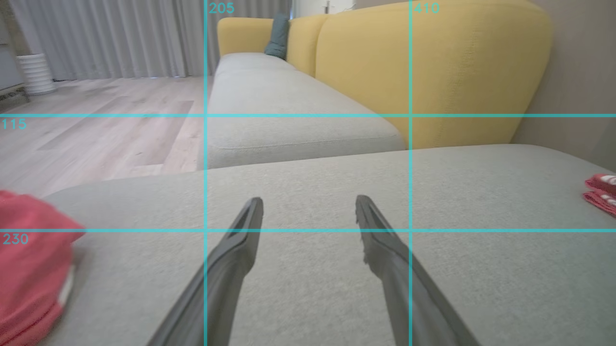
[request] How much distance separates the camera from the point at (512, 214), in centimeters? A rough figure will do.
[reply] 28 centimetres
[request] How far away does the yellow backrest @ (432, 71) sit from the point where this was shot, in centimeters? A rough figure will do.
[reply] 60 centimetres
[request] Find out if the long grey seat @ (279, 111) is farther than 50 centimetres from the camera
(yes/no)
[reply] Yes
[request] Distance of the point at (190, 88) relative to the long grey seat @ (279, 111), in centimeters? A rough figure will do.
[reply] 239 centimetres
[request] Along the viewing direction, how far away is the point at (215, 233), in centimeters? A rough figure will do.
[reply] 25 centimetres
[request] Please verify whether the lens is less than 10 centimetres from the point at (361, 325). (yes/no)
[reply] No
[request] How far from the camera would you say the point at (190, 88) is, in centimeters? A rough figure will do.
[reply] 254 centimetres
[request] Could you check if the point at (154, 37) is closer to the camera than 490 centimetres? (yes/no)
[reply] Yes
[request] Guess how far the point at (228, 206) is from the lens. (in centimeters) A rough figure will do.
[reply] 29 centimetres
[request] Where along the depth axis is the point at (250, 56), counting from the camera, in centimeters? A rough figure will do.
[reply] 204 centimetres
